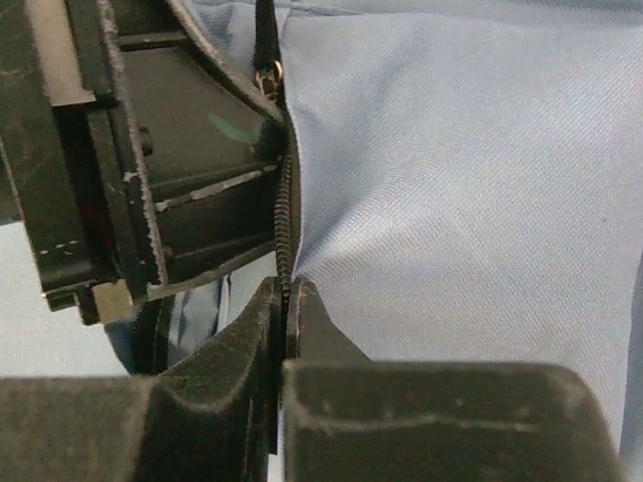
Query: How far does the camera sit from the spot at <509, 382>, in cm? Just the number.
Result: 3.5
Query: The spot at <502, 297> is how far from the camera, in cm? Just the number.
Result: 18.1
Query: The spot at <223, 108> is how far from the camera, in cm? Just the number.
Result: 13.4
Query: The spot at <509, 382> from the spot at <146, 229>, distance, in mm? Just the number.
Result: 97
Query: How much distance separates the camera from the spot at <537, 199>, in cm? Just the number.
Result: 18.0
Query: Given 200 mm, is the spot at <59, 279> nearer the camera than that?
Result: yes
